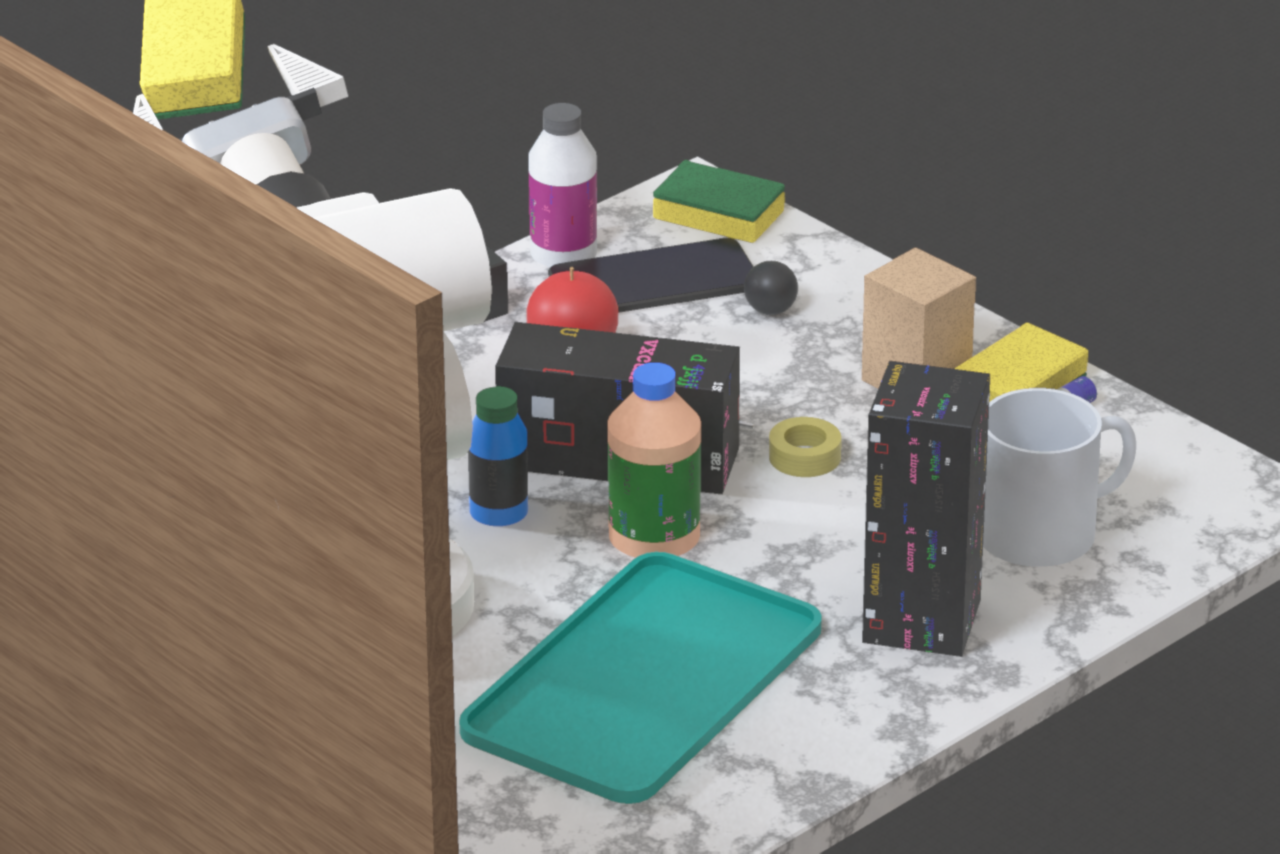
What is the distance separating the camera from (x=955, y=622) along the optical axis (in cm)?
333.6

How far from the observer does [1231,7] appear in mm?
5979

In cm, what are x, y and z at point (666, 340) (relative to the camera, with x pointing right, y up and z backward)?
(2.0, 6.4, -353.2)

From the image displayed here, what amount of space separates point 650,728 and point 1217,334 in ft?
7.122

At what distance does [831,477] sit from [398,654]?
759 mm

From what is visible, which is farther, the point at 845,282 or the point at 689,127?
the point at 689,127

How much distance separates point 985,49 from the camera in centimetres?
588.8

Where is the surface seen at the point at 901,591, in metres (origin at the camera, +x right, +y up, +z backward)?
(0.183, -0.115, -3.333)

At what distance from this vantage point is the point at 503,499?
11.410 feet

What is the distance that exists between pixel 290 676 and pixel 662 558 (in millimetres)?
543

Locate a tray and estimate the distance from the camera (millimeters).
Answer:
[640,677], 3327 millimeters

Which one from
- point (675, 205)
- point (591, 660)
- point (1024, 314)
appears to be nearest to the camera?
point (591, 660)

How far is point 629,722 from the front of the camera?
3283 mm

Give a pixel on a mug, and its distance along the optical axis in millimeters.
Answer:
[1046, 475], 3402 millimeters

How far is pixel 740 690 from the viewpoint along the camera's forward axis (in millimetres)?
3314

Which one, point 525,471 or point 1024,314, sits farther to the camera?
point 1024,314

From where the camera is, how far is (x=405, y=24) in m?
5.948

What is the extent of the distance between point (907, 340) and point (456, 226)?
536 mm

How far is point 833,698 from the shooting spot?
331.1cm
